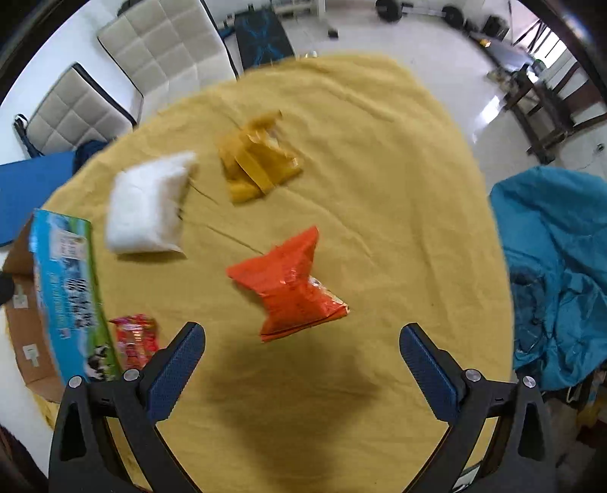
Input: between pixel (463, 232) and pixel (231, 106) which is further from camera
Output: Pixel (231, 106).
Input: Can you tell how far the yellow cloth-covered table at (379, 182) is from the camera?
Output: 21.4 cm.
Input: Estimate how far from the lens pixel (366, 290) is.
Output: 21.0 cm.
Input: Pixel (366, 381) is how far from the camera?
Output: 20.5 cm.
